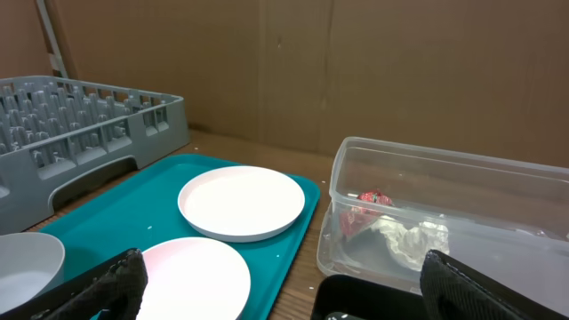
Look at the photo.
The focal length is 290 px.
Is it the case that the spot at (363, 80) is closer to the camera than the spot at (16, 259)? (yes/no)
no

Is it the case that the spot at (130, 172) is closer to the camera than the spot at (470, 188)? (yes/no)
no

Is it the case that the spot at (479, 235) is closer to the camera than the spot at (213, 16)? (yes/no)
yes

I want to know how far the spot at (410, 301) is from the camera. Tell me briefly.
In this image, the depth of the spot at (410, 301) is roughly 26.4 cm.

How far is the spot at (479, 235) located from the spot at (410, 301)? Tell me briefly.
The spot at (479, 235) and the spot at (410, 301) are 8.8 cm apart.

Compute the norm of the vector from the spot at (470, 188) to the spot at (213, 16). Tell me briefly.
From the spot at (470, 188) to the spot at (213, 16) it is 57.6 cm.

